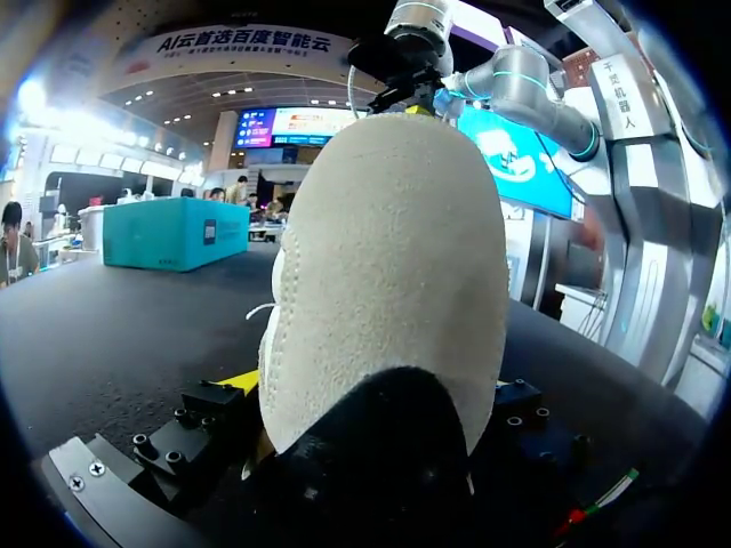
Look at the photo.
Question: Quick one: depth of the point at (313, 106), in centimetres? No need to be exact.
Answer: 547 centimetres.

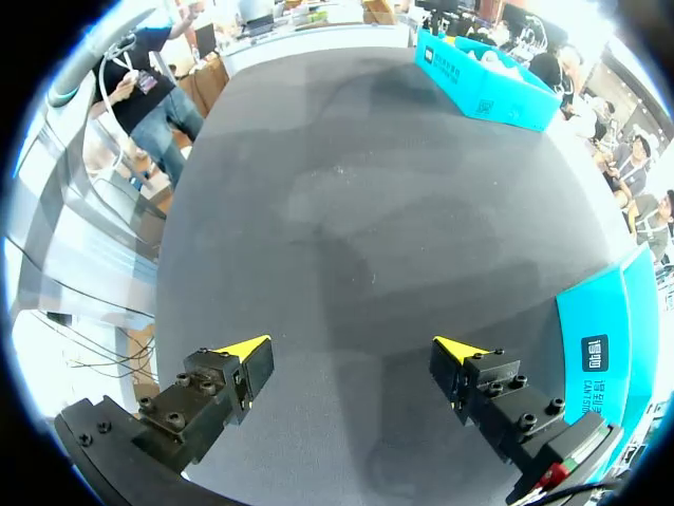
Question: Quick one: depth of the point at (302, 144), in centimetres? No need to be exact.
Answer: 36 centimetres.

